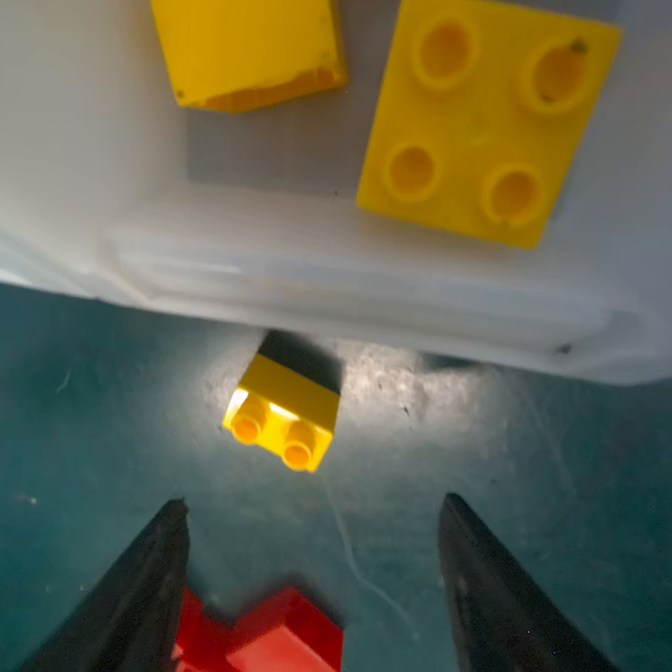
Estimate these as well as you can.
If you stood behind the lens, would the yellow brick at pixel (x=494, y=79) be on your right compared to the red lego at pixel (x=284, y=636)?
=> yes
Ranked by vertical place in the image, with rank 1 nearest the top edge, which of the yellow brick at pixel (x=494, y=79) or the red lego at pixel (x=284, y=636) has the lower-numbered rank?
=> the yellow brick
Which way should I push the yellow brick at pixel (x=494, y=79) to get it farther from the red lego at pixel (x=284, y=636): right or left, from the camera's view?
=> right
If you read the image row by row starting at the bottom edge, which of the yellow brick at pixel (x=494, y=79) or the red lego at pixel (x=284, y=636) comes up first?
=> the red lego
